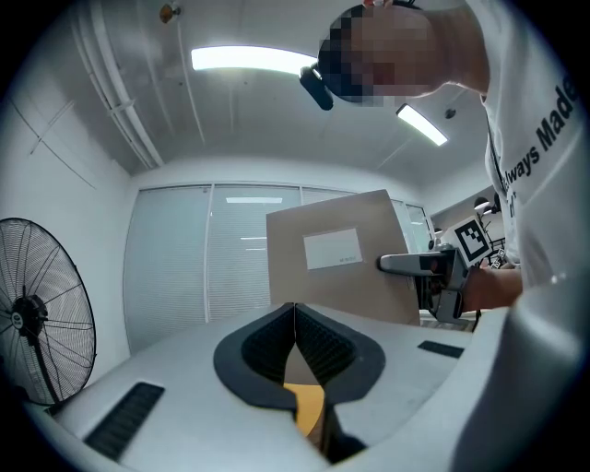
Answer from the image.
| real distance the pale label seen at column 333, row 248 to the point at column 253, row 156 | 2.1 m |
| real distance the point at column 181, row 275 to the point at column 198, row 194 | 1.0 m |
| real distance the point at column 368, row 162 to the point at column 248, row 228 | 2.6 m |
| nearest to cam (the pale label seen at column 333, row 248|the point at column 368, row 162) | The pale label seen at column 333, row 248 |
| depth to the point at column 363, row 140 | 2.3 m |
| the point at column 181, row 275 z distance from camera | 1.2 m |
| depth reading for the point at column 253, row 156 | 1.8 m |
